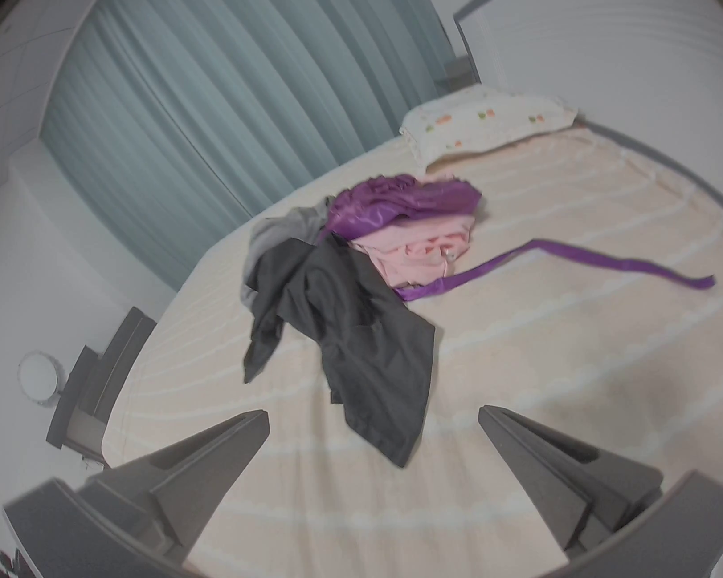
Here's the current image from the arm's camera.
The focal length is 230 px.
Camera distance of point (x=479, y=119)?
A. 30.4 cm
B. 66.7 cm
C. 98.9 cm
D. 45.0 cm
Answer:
D
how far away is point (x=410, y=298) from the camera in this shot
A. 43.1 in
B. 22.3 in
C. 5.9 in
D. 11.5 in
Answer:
D
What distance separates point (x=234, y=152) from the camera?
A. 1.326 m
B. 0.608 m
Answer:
A
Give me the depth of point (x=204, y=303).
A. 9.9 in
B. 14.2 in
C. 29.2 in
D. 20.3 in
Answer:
C
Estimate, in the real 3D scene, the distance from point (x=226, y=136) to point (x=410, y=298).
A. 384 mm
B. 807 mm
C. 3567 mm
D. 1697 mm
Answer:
D
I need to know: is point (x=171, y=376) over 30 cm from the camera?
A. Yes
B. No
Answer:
A
